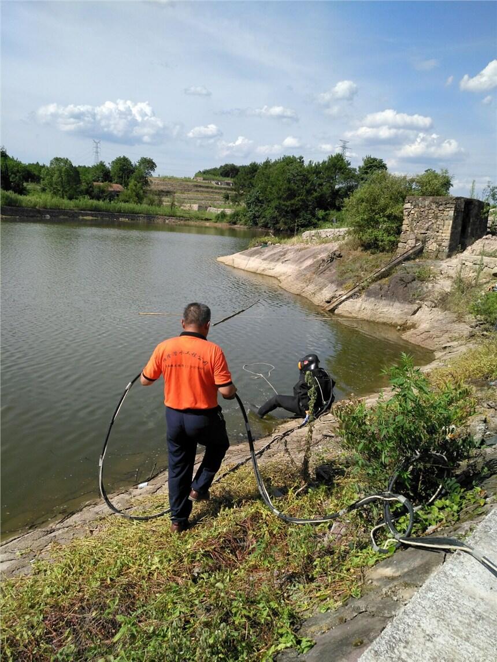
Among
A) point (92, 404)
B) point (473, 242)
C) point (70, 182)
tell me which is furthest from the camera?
point (70, 182)

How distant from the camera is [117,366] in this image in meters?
11.0

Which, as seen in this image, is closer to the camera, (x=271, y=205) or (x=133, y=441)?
(x=133, y=441)

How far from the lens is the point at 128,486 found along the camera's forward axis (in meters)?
6.52

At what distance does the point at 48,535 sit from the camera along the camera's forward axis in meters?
5.10

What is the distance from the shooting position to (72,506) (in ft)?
20.0

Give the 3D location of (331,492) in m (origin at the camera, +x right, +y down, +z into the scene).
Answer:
(0.91, 1.77, 4.89)

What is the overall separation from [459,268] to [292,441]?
13.3m

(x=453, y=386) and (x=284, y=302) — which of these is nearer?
(x=453, y=386)

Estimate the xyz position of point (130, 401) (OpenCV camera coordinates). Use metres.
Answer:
(-2.42, 1.44, 9.16)

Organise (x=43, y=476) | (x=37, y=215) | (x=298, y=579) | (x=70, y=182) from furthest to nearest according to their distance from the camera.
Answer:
(x=70, y=182)
(x=37, y=215)
(x=43, y=476)
(x=298, y=579)

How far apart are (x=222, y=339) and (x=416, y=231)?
11192mm

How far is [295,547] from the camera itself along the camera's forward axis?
149 inches

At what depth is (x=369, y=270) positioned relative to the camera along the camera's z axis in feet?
66.1

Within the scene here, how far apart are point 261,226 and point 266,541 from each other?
224 feet

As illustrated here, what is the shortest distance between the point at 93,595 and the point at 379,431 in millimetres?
2703

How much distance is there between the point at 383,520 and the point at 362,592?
0.87 meters

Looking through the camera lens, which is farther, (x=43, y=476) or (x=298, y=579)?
(x=43, y=476)

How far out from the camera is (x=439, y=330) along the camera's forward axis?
15258 mm

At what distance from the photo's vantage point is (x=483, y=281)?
1627 centimetres

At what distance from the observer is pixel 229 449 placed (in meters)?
7.38

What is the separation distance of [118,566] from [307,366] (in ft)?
14.8

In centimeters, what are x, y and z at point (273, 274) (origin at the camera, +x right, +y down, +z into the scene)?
(159, -360, 2822)
